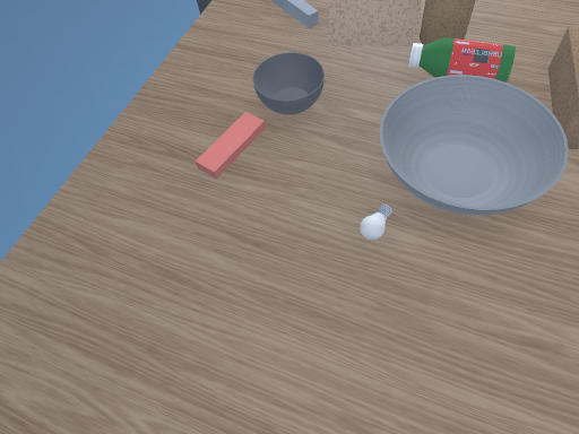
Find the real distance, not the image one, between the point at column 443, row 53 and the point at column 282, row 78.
approx. 0.21 metres
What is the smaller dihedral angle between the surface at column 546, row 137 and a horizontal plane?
approx. 65°
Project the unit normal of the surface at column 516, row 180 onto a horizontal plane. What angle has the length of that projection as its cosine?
approx. 50°
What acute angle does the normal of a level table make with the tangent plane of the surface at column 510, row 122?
approx. 36°
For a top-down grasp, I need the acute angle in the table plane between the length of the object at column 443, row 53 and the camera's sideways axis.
approx. 17°
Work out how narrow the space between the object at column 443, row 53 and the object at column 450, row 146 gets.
approx. 0.05 metres
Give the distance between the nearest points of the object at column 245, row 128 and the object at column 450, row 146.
approx. 0.16 metres
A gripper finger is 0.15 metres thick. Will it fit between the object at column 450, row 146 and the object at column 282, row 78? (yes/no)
no
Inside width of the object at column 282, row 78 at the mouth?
approx. 0.09 metres
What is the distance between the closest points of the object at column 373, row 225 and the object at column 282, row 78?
approx. 0.17 metres
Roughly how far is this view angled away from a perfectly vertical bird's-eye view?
approx. 33°
